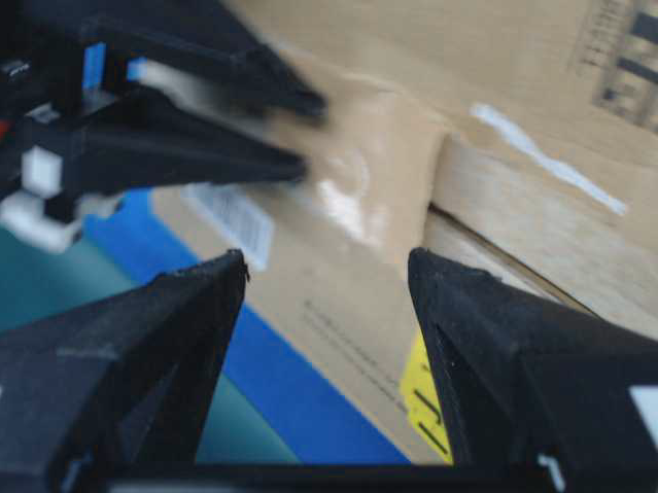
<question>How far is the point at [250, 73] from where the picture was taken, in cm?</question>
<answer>17.1 centimeters.</answer>
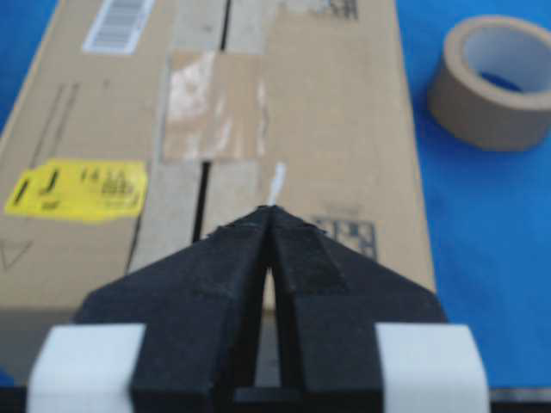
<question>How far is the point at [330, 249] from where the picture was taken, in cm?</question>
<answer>10.3 centimeters.</answer>
